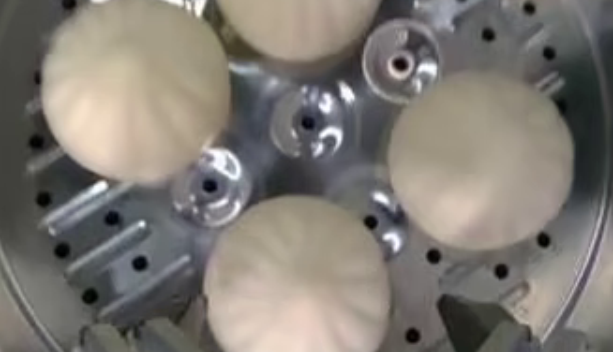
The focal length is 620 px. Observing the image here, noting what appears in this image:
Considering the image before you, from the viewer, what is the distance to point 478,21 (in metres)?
0.286

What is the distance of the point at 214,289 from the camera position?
0.804 ft

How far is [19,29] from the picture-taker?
0.871 ft

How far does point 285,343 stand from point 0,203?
13.3cm

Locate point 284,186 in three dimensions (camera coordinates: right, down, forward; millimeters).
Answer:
(-10, 4, 273)

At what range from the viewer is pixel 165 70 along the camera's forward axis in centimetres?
23.1

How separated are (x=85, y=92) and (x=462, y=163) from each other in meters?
0.146

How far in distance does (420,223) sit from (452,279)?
4.1cm

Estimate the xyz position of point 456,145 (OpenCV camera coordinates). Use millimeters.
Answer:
(58, -12, 239)

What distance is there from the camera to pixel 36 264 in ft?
0.844

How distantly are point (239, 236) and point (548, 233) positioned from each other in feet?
0.469

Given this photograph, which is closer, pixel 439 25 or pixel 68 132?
pixel 68 132

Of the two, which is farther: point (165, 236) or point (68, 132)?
point (165, 236)

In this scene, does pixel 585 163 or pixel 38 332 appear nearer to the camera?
pixel 38 332

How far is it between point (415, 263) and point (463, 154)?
62mm

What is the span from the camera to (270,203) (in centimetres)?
24.6

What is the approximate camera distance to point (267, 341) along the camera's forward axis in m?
0.237

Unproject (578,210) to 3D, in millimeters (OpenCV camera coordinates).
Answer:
(124, 16, 282)

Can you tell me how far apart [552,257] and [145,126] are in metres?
0.188

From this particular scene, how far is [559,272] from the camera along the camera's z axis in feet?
0.922

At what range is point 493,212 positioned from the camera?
0.786 feet
